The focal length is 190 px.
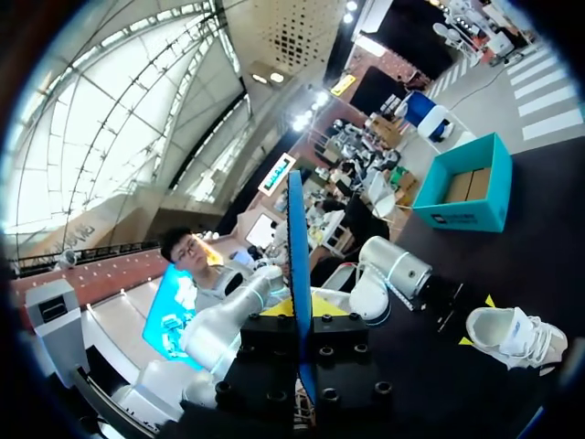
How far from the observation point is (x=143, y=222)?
12.900 feet

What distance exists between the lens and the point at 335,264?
151.4 cm

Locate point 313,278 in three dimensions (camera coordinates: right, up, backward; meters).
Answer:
(0.065, -0.448, -1.572)

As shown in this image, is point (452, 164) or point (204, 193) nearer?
point (452, 164)

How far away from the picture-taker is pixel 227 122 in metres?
5.160

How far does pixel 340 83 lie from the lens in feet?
16.276

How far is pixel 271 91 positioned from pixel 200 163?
3.309 meters

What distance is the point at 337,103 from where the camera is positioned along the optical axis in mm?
5421

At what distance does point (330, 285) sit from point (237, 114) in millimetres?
6139

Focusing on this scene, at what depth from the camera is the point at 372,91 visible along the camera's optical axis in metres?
4.922

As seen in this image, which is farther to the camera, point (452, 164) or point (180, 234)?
point (180, 234)

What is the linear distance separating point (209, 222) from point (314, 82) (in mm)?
6382

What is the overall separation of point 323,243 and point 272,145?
17.843ft

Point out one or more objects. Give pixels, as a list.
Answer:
- shoe (512, 333)
- insole (296, 265)

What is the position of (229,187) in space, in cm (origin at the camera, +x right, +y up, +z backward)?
(-282.5, 139.0, -673.8)

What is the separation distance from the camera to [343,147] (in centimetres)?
465.2

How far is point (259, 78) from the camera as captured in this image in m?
4.751

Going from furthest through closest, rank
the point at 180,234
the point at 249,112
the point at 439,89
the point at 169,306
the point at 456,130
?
1. the point at 249,112
2. the point at 439,89
3. the point at 456,130
4. the point at 169,306
5. the point at 180,234
